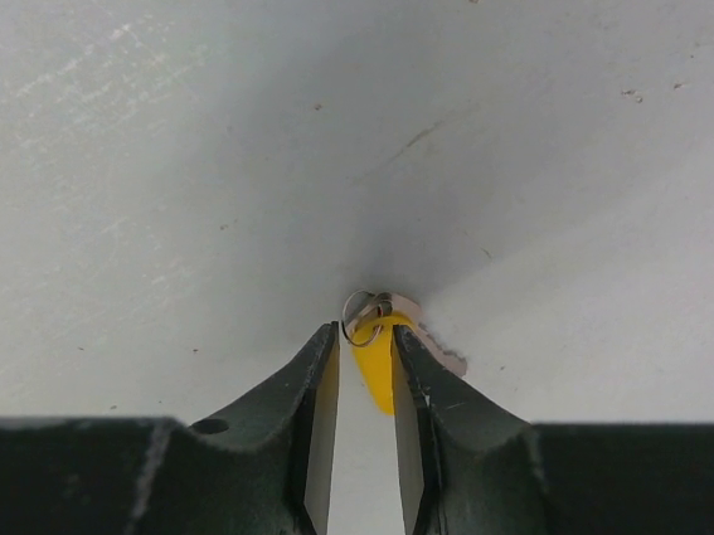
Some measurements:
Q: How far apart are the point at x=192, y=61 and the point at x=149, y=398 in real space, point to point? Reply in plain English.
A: Looks like 0.105 metres.
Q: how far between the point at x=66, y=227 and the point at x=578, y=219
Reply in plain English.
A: Roughly 0.151 metres in a straight line.
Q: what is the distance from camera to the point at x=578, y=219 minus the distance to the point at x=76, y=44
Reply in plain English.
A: It's 0.050 metres deeper.
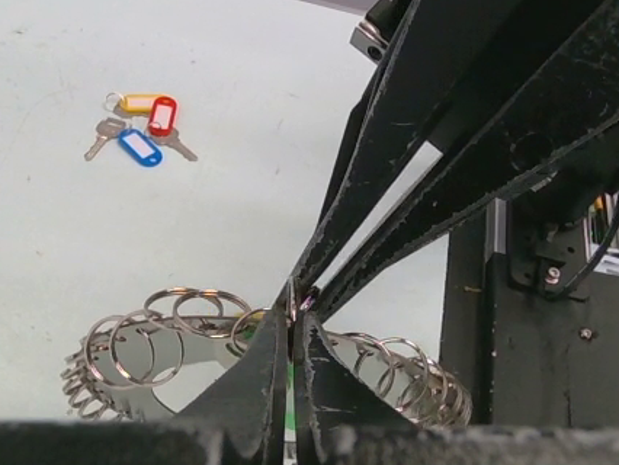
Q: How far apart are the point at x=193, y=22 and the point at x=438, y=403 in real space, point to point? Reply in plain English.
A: Looks like 0.565 metres.
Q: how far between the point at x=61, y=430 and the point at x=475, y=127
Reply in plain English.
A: Roughly 0.118 metres in a straight line.
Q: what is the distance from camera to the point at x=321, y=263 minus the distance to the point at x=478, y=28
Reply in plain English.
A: It's 0.036 metres deeper.
